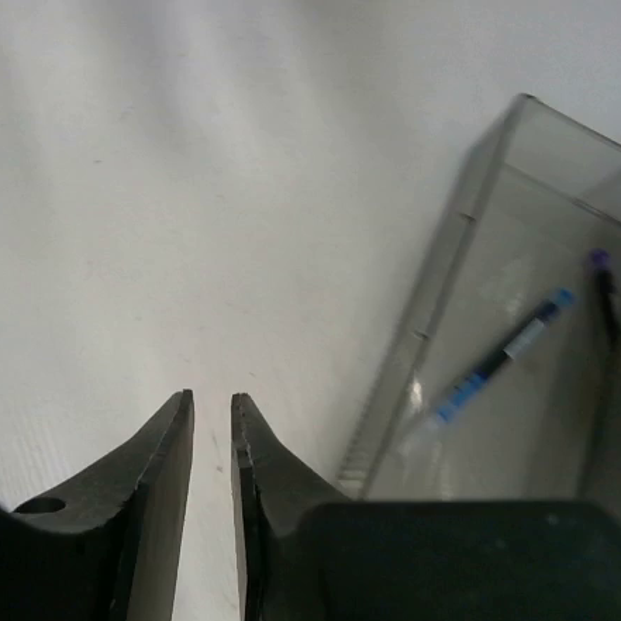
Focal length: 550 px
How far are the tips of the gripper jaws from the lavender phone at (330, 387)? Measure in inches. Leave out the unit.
No lavender phone in view.

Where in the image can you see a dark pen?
(604, 289)

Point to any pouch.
Not in this picture.

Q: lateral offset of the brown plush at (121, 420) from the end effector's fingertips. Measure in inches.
Not in this picture.

